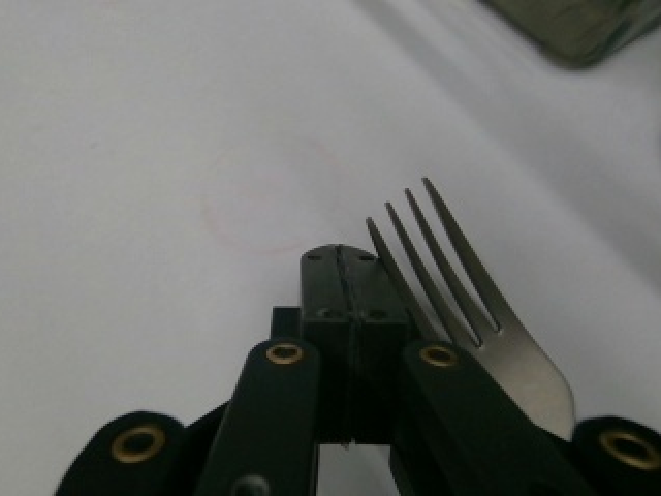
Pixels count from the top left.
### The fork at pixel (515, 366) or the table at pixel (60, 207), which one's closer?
The fork is the nearer one.

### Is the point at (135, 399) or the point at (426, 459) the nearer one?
The nearer one is the point at (426, 459).

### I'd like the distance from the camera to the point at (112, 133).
13.9cm, roughly.

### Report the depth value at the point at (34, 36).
That's 15.8cm.

